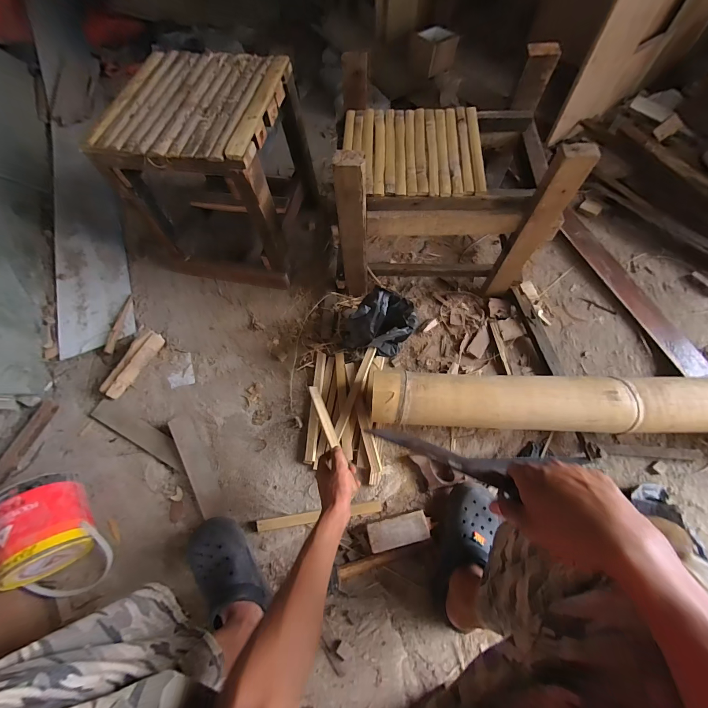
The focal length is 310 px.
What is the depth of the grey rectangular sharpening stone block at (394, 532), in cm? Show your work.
Opposite edges: (368, 540), (429, 523)
Real size ≈ 13.8 cm
Size in the image = √((429 − 368)² + (540 − 523)²) = 63 px
Depth = focal length × real size / size in the image = 310 × 13.8 / 63 = 67.9 cm
